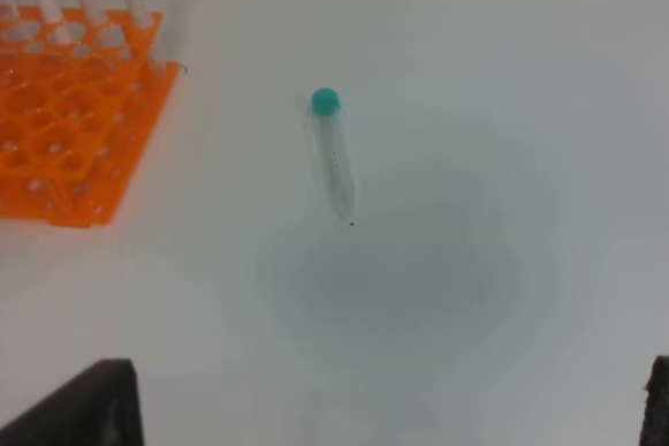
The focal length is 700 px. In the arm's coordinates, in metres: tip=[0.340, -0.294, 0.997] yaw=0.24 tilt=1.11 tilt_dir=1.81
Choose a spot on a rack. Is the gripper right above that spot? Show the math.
Rack: pixel (70, 123)
Spot straight below the gripper: below the picture
Gap right in the picture ≈ -0.186 m
Gap up in the picture ≈ 0.300 m
Picture right, in the arm's axes = (cos(yaw), sin(yaw)) = (cos(0.24), sin(0.24)) = (0.971, 0.238)
Picture up, in the arm's axes = (-sin(yaw), cos(yaw)) = (-0.238, 0.971)
Move = gap right * picture right + gap up * picture up = -0.186 * (0.971, 0.238) + 0.300 * (-0.238, 0.971) = (-0.252, 0.247) m
Goal = tip + move = (0.340, -0.294) + (-0.252, 0.247) = (0.088, -0.047) m
Distance to move = sqrt((-0.252)^2 + 0.247^2) = 0.353 m
Lined up (within 0.02 m)? 0.353 >= 0.02, so no
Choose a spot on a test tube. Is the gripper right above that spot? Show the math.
Test tube: pixel (332, 157)
Spot straight below the gripper: below the picture
Gap right in the picture ≈ -0.018 m
Gap up in the picture ≈ 0.314 m
Picture right, in the arm's axes = (cos(yaw), sin(yaw)) = (cos(0.24), sin(0.24)) = (0.971, 0.238)
Picture up, in the arm's axes = (-sin(yaw), cos(yaw)) = (-0.238, 0.971)
Move = gap right * picture right + gap up * picture up = -0.018 * (0.971, 0.238) + 0.314 * (-0.238, 0.971) = (-0.092, 0.301) m
Goal = tip + move = (0.340, -0.294) + (-0.092, 0.301) = (0.248, 0.007) m
Distance to move = sqrt((-0.092)^2 + 0.301^2) = 0.315 m
Lined up (within 0.02 m)? 0.315 >= 0.02, so no
